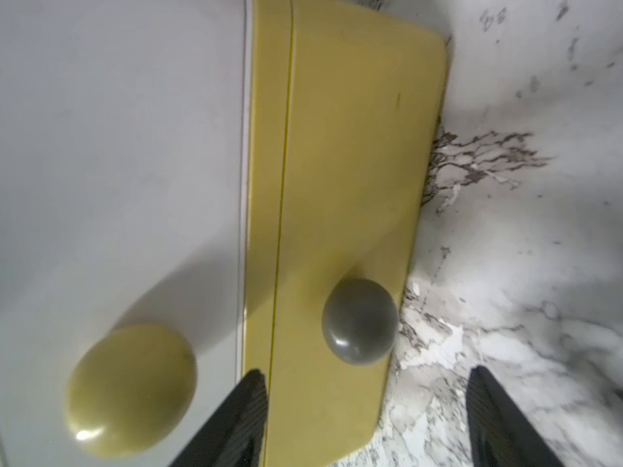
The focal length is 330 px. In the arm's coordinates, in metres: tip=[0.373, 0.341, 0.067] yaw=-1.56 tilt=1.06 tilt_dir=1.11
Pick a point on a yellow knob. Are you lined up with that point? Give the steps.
Yellow knob: pixel (131, 384)
Spot straight below the gripper: (473, 350)
Error right in the picture ≈ -0.015 m
Error up in the picture ≈ 0.011 m (as if seen from straight overhead; perspective puts the point's pixel below the landing spot)
Picture right, in the arm's axes = (cos(yaw), sin(yaw)) = (cos(-1.56), sin(-1.56)) = (0.011, -1.000)
Picture up, in the arm's axes = (-sin(yaw), cos(yaw)) = (1.000, 0.011)
Move = error right × picture right + error up × picture up = -0.015 × (0.011, -1.000) + 0.011 × (1.000, 0.011) = (0.011, 0.015) m
New position = tip + move = (0.373, 0.341) + (0.011, 0.015) = (0.384, 0.356) m
Length of the move = √(0.011² + 0.015²) = 0.019 m
Lined up (within 0.02 m)? 0.019 < 0.02, so yes
